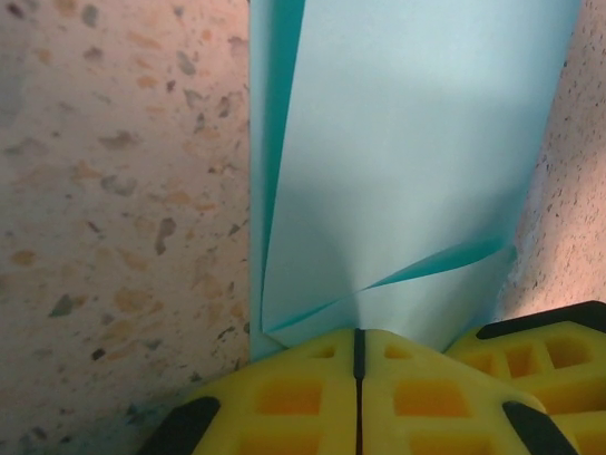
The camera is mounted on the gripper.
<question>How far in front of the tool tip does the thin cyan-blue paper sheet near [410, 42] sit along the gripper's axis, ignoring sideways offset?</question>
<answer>1.9 centimeters.</answer>
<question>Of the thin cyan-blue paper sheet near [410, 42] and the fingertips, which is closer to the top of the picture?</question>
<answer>The thin cyan-blue paper sheet near [410, 42].</answer>
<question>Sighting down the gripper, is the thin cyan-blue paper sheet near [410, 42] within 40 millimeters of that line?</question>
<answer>No.</answer>
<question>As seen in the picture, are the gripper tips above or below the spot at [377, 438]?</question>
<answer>Above.</answer>
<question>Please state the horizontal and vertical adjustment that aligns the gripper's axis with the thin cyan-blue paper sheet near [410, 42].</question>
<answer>Right by 0.9 centimeters, then up by 6.1 centimeters.</answer>
